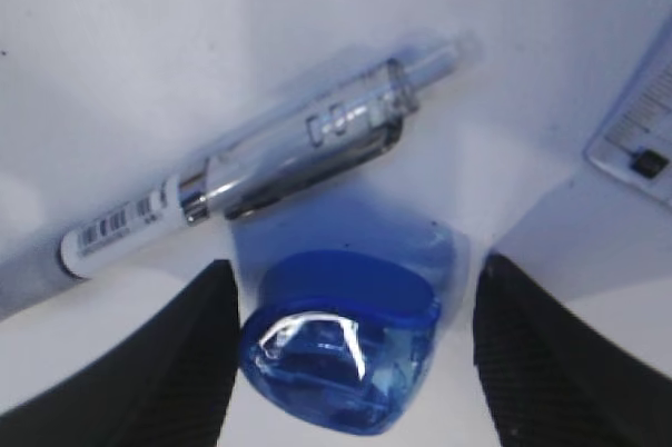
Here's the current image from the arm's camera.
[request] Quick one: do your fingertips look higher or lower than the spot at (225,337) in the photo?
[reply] Higher
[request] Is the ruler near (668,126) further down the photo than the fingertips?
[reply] No
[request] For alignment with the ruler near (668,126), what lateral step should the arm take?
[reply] 5.6 centimetres right
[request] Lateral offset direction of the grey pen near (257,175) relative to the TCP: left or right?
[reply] Left
